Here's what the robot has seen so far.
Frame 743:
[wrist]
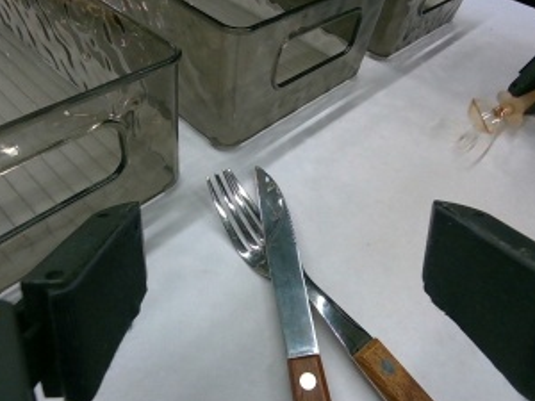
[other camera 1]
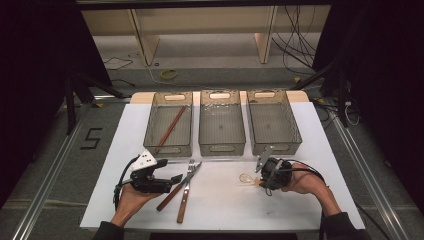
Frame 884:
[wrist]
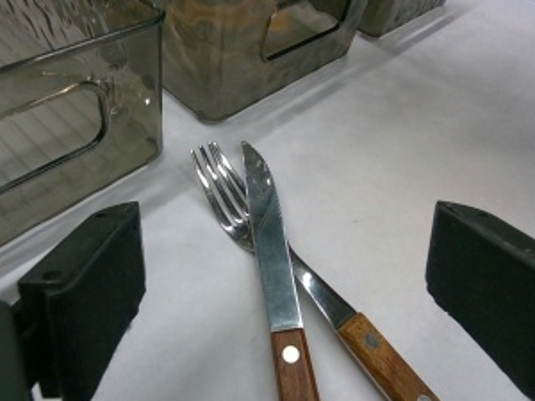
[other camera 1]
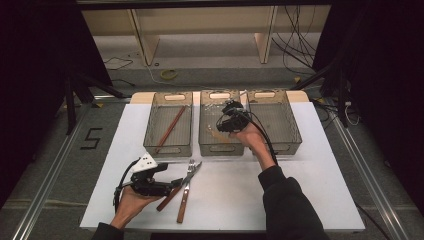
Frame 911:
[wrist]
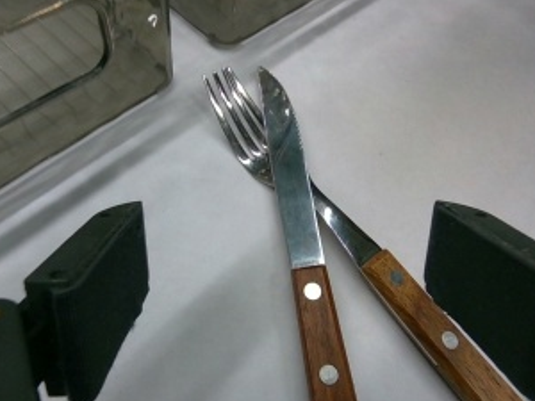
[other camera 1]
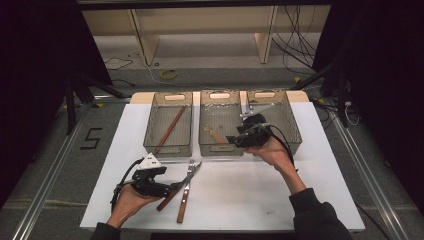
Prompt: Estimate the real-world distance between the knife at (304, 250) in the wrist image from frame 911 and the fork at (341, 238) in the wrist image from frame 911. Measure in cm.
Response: 1.7 centimetres

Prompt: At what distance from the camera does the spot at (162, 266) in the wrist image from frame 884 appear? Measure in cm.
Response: 16.5 centimetres

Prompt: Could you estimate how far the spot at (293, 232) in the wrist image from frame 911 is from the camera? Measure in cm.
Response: 15.1 centimetres

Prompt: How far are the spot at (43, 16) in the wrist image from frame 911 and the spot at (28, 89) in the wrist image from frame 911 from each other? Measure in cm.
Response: 6.3 centimetres

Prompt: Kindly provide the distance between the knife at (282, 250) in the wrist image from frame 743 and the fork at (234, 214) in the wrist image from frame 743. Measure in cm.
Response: 3.1 centimetres

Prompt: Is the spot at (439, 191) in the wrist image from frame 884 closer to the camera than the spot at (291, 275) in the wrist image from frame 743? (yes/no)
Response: no

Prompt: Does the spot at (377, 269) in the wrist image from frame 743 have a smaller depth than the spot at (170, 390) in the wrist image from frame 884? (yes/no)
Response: no

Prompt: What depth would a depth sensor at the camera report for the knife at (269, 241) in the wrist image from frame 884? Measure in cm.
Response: 17.4 centimetres

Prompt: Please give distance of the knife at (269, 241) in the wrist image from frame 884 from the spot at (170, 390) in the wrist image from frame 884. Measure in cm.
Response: 7.2 centimetres

